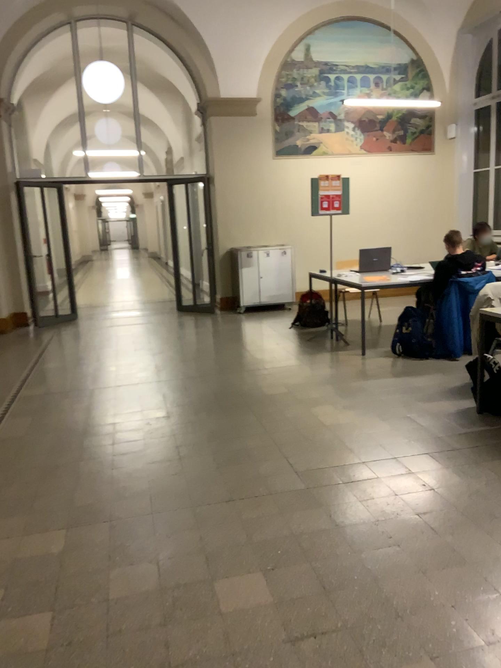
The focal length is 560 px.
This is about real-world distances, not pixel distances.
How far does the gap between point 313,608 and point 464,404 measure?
2.44m

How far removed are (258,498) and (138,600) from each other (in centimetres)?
87

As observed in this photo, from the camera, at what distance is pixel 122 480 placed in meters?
3.09

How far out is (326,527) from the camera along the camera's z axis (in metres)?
2.51

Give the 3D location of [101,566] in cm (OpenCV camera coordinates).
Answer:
(-61, 99, 232)

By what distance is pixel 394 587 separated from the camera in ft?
6.83

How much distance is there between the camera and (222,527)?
101 inches

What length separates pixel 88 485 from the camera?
305cm

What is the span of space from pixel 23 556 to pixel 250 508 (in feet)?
3.39

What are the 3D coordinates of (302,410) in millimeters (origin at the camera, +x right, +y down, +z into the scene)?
(388, 605, 4074)

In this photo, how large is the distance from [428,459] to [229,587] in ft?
4.93

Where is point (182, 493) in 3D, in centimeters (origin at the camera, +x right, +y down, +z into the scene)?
(-35, 86, 290)

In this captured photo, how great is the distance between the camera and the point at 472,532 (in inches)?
94.5

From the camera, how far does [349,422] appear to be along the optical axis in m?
3.78

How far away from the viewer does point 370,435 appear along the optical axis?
11.6ft

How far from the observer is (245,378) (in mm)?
4863

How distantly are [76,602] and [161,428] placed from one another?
1.78 meters
